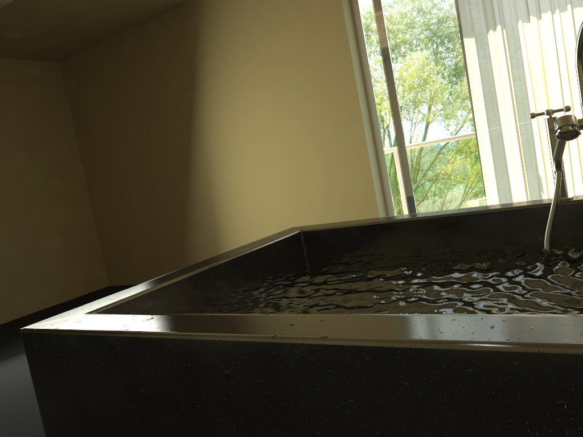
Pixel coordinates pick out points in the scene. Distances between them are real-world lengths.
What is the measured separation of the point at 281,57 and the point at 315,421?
154 inches

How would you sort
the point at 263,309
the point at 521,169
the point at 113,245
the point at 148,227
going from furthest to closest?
the point at 113,245 > the point at 148,227 > the point at 521,169 > the point at 263,309

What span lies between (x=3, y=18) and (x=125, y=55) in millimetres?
1204

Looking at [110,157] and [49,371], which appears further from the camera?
[110,157]

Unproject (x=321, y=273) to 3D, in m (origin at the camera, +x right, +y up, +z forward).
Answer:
(0.09, -0.19, 1.57)

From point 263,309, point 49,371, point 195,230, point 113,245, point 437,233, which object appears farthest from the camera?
point 113,245

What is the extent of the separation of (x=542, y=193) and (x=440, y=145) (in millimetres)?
824

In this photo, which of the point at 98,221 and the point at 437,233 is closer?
the point at 437,233

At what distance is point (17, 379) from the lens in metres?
3.15

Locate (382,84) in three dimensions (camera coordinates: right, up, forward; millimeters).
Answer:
(725, 1004, 4008)

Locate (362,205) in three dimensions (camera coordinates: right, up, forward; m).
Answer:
(0.57, 0.04, 4.09)

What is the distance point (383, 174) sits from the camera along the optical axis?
4.12 m

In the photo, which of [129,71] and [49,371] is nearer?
[49,371]

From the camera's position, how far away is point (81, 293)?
571cm

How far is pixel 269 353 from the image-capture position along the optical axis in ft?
2.28

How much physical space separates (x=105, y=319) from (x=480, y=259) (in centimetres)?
94

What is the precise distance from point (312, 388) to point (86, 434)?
560 millimetres

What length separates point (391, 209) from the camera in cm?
414

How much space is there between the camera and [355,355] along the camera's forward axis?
621mm

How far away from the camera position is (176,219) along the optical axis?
17.2 feet

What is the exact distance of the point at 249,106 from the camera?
451 centimetres

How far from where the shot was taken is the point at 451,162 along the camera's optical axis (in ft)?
12.6

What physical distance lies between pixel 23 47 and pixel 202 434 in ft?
17.6
